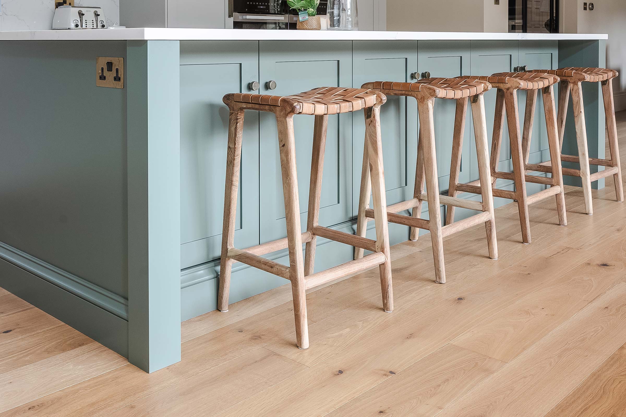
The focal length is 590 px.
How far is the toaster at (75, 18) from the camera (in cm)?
322.7
